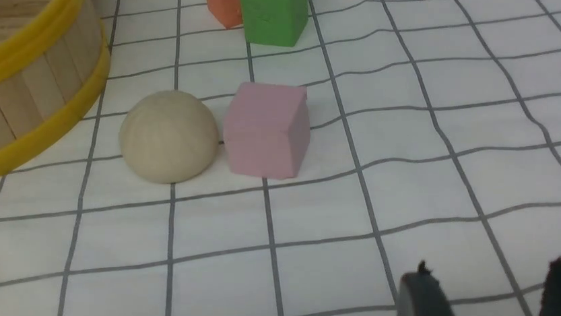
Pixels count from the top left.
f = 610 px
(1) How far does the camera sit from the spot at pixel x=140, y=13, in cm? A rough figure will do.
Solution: approx. 46 cm
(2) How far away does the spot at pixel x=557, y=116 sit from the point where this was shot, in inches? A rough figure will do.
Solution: approx. 13 in
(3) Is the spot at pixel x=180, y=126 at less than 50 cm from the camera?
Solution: yes
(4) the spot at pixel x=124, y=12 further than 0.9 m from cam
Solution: no
